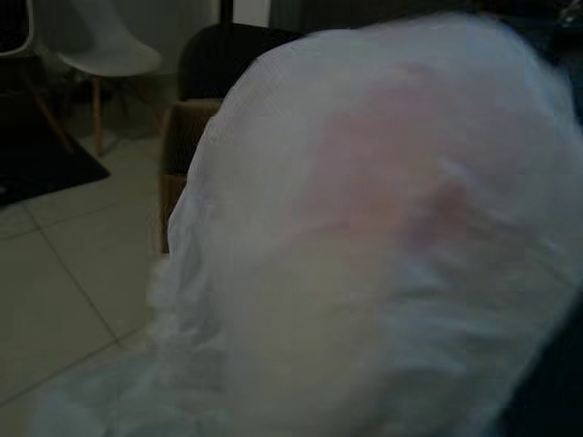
Query: Distance of the surface at column 101, row 297 from the lens, in centimeters?
Result: Around 101.5 cm.
Query: Which would the camera see as farther away: the surface at column 385, row 389 or the surface at column 57, row 259?
Result: Probably the surface at column 57, row 259.
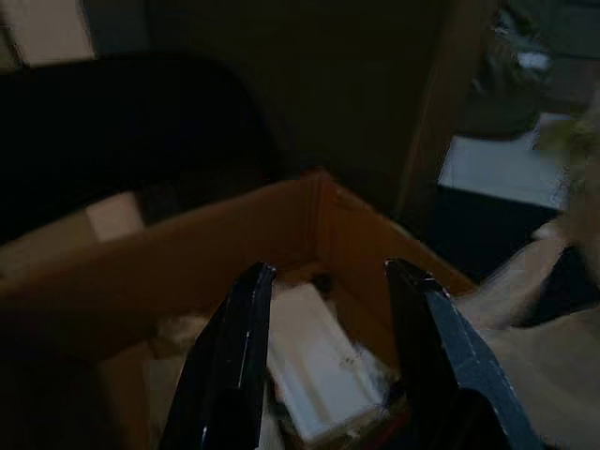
Query: Distance of the surface at column 224, row 321 from the lens, in centimeters?
Result: Around 8.1 cm.
Query: Which would the camera see as farther away: the surface at column 78, row 17 or the surface at column 247, row 321?
Result: Probably the surface at column 78, row 17.
